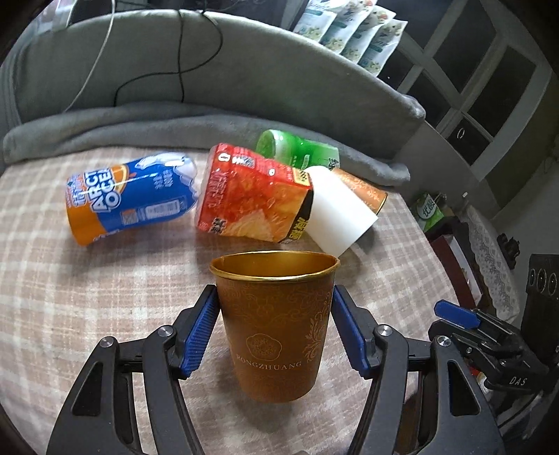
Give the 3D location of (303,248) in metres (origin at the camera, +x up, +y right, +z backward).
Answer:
(-0.018, 0.032, -0.251)

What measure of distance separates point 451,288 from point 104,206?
1.814 feet

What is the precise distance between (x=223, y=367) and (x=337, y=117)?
1.343ft

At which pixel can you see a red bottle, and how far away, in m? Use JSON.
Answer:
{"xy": [255, 192], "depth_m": 0.169}

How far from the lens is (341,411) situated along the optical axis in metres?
0.15

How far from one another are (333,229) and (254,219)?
8.4 centimetres

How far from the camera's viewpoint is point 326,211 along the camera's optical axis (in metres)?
0.22

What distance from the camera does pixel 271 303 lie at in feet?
0.29

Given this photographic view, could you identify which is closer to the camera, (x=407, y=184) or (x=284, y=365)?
(x=284, y=365)

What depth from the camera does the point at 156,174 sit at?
6.06 inches

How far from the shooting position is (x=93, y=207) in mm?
123

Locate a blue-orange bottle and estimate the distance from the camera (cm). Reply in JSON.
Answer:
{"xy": [129, 195], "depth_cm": 14.3}

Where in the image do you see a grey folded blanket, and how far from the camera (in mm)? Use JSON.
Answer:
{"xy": [174, 121], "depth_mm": 243}

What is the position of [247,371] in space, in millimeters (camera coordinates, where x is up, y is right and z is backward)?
(-78, -16, -103)

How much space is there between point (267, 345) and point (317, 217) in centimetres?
15.5

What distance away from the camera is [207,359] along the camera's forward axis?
0.14 metres

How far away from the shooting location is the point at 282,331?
91mm

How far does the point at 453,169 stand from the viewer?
21.90 inches

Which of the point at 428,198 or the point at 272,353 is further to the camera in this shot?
the point at 428,198

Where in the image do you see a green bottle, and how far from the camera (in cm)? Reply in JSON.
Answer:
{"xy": [297, 150], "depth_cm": 26.8}

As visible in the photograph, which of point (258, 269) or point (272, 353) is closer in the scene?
point (272, 353)
